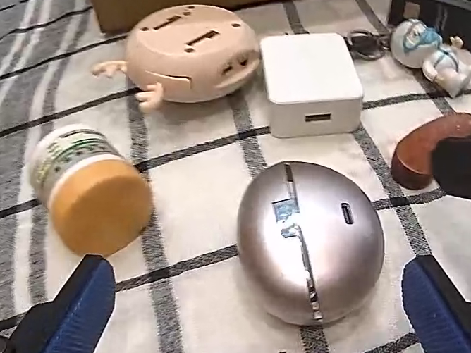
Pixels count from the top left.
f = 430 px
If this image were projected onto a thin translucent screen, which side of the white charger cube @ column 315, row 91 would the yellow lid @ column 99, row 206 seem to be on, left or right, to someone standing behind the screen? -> Right.
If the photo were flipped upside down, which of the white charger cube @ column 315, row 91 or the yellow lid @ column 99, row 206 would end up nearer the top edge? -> The yellow lid.
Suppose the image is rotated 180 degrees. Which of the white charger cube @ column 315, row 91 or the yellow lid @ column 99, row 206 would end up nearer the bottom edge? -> The white charger cube.
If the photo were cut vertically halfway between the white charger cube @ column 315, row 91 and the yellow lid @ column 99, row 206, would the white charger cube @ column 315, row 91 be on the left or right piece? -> Right.
